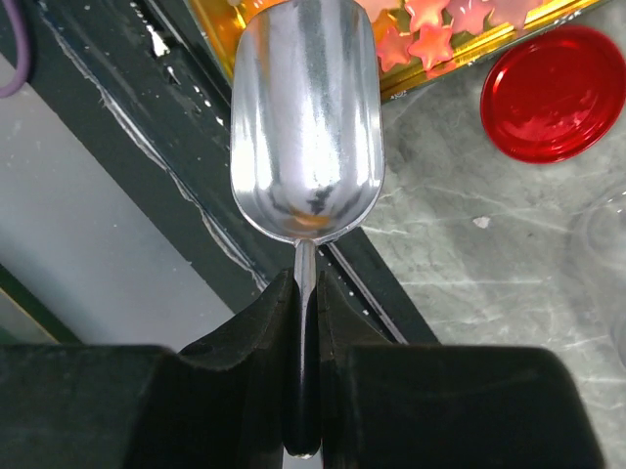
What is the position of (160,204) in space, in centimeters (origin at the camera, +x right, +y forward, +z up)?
(-12.9, 31.0, 2.2)

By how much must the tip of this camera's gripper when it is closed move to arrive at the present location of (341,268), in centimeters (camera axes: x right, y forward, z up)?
(2.2, 14.6, -0.9)

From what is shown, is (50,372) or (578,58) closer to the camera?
(50,372)

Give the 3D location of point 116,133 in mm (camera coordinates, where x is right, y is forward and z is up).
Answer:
(-153, 286, 74)

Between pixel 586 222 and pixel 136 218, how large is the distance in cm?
33.1

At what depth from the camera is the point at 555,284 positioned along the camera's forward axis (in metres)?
0.250

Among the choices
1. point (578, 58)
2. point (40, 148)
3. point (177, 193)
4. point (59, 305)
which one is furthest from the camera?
point (59, 305)

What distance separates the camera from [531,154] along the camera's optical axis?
8.08 inches

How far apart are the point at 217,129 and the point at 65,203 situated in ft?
0.614

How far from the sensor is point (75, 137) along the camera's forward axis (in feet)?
0.990

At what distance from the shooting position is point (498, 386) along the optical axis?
32mm

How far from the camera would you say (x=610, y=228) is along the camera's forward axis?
8.73 inches

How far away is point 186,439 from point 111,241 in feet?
1.176

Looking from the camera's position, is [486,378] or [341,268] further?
[341,268]

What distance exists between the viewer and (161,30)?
244 millimetres

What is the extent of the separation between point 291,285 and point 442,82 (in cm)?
15.2

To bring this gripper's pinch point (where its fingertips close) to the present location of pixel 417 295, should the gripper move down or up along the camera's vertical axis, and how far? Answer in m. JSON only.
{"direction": "down", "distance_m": 0.029}

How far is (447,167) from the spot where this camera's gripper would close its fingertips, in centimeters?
13.0

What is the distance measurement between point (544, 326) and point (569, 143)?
0.136 m

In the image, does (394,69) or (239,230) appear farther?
(239,230)

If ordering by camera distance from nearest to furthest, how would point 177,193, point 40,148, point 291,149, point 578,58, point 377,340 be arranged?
point 377,340 < point 291,149 < point 578,58 < point 177,193 < point 40,148

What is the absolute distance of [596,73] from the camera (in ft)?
0.591

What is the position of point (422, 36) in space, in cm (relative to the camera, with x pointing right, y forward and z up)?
(5.1, 19.0, 9.8)

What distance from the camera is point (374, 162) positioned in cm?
13.9

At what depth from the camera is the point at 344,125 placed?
137 millimetres

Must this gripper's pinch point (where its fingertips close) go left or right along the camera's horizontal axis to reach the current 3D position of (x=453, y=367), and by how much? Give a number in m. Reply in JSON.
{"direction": "right", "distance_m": 0.017}
